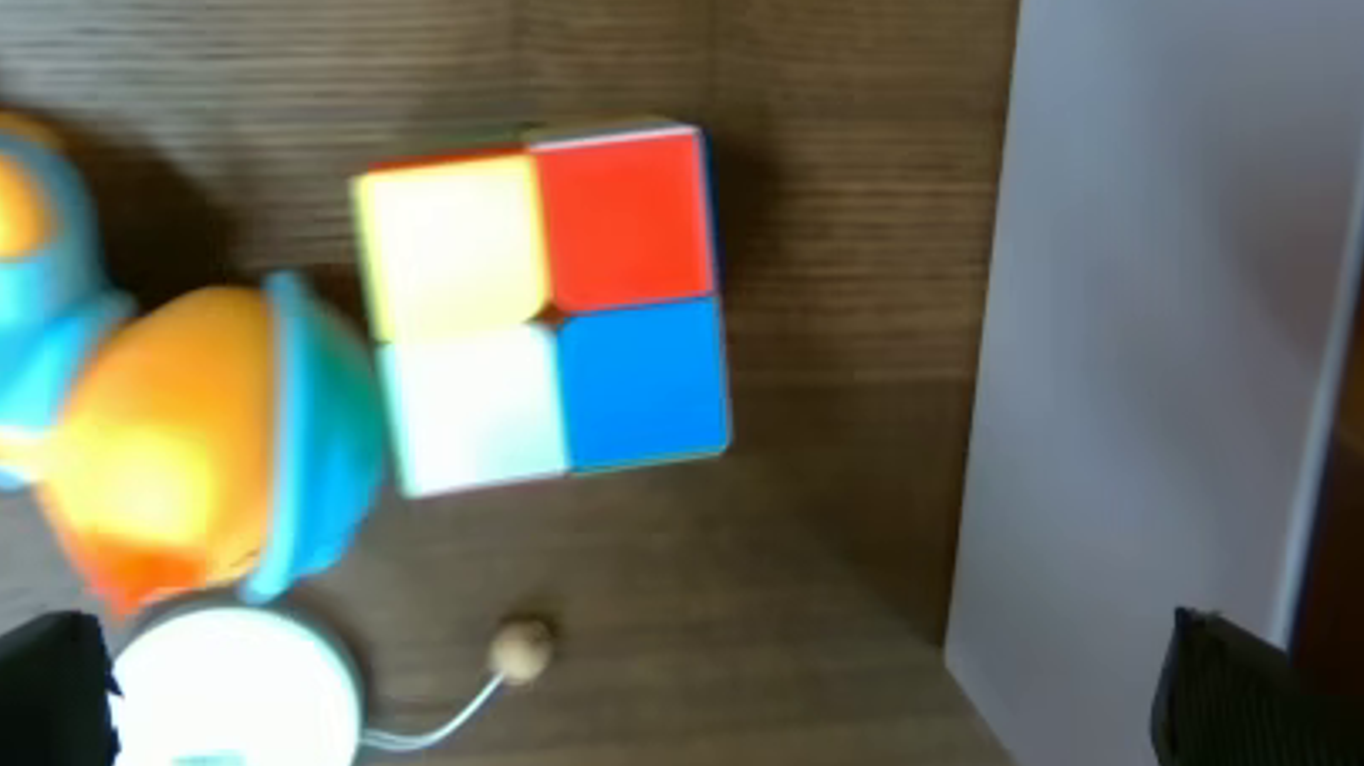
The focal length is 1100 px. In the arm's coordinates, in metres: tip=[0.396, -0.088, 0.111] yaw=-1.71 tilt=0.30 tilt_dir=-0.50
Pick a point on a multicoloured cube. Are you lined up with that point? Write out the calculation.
Multicoloured cube: at (538, 241)
Spot straight below the gripper: (582, 416)
Error right in the image ≈ -0.007 m
Error up in the image ≈ 0.026 m
Image right, in the arm's axes = (cos(yaw), sin(yaw)) = (cos(-1.71), sin(-1.71)) = (-0.139, -0.990)
Image up, in the arm's axes = (-sin(yaw), cos(yaw)) = (0.990, -0.139)
Move = error right × image right + error up × image up = -0.007 × (-0.139, -0.990) + 0.026 × (0.990, -0.139) = (0.027, 0.003) m
Goal = tip + move = (0.396, -0.088) + (0.027, 0.003) = (0.423, -0.085) m
Length of the move = √(0.027² + 0.003²) = 0.027 m
Lined up (within 0.02 m)? 0.027 ≥ 0.02, so no
